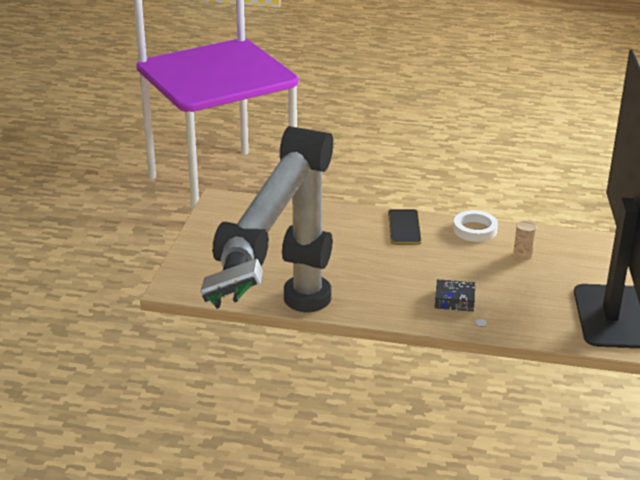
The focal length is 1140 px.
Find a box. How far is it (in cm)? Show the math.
Location: (455, 295)
Endpoints: (436, 293), (474, 297)
Apparent size = sqrt((474 - 436)^2 + (297 - 293)^2) = 38 px
Actual size ≈ 8.1 cm
Depth = focal length * actual size / apparent size = 1140 * 8.1 / 38 = 243.0 cm
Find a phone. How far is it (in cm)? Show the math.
Location: (404, 227)
Endpoints: (389, 227), (419, 227)
Apparent size = 419 - 389 = 30 px
Actual size ≈ 7.2 cm
Depth = focal length * actual size / apparent size = 1140 * 7.2 / 30 = 273.6 cm
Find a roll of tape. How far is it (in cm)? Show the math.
Location: (475, 233)
Endpoints: (454, 226), (497, 226)
Apparent size = 497 - 454 = 43 px
Actual size ≈ 10.2 cm
Depth = focal length * actual size / apparent size = 1140 * 10.2 / 43 = 270.4 cm
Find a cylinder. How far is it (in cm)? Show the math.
Location: (524, 240)
Endpoints: (522, 259), (526, 221)
Apparent size = sqrt((526 - 522)^2 + (259 - 221)^2) = 38 px
Actual size ≈ 8.9 cm
Depth = focal length * actual size / apparent size = 1140 * 8.9 / 38 = 267.0 cm
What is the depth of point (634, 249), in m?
2.297
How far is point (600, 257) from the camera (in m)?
2.640
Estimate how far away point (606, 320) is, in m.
2.416
